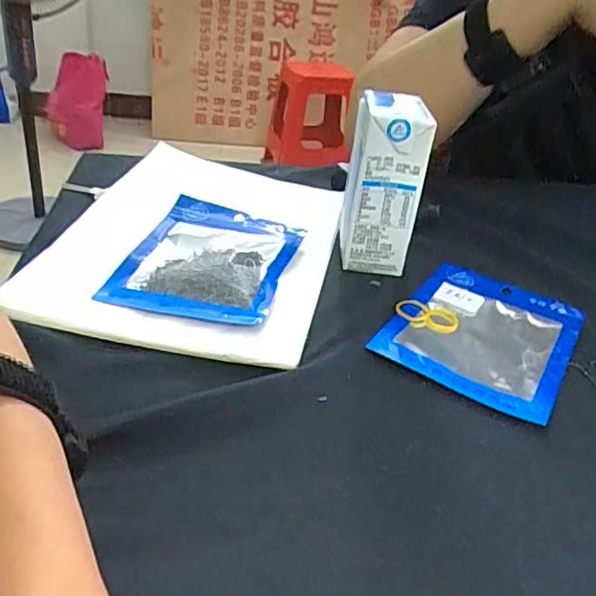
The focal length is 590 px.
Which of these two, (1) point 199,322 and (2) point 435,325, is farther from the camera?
(2) point 435,325

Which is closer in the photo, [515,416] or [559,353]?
[515,416]

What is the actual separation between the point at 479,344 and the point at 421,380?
2.41 inches

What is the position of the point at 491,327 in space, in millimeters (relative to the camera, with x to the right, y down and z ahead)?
(118, 18, 359)

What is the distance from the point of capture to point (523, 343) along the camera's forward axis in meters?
0.35

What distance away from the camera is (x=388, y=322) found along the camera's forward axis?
34.6cm

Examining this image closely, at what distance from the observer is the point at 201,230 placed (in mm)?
397

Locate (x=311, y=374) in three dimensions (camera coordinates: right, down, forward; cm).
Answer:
(0.7, 3.8, 29.2)

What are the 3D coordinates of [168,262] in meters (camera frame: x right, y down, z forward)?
(-0.081, -0.022, 0.366)

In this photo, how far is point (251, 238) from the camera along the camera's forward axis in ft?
1.30

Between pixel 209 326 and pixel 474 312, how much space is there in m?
0.17

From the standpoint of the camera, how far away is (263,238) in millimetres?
396

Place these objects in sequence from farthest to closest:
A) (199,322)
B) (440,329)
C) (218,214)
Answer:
(218,214), (440,329), (199,322)

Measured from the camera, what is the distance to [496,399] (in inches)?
11.83

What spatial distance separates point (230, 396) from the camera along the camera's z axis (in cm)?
27.2

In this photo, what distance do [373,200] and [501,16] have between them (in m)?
0.19

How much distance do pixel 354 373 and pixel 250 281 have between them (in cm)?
8.9

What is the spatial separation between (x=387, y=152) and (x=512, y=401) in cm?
15.8

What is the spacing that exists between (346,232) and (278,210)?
0.18m

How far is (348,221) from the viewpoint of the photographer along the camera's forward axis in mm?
392

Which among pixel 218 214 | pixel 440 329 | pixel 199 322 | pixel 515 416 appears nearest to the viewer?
pixel 515 416

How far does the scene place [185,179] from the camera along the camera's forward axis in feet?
1.75
